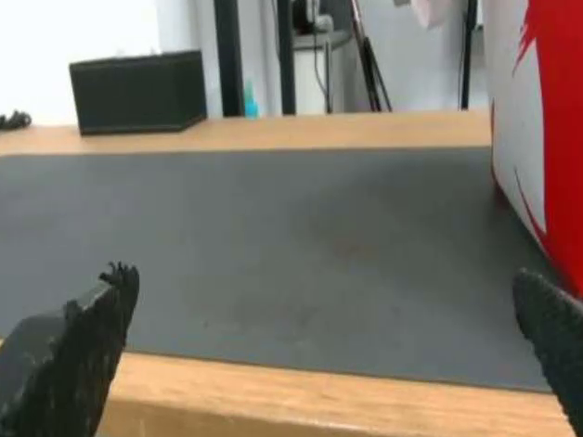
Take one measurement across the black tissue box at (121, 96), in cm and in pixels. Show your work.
True size ≈ 23.1 cm
Opposite edges: (74, 101), (204, 89)
Size in pixels = √((204 − 74)² + (101 − 89)²) = 131 px
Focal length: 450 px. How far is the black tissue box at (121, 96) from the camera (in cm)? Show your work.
Depth = focal length × true size ÷ size in pixels = 450 × 23.1 ÷ 131 = 79.4 cm
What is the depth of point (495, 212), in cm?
38.6
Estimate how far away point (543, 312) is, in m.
0.115
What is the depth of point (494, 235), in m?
0.353
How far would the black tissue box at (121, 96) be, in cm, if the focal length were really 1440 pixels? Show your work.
Depth = focal length × true size ÷ size in pixels = 1440 × 23.1 ÷ 131 = 253.9 cm
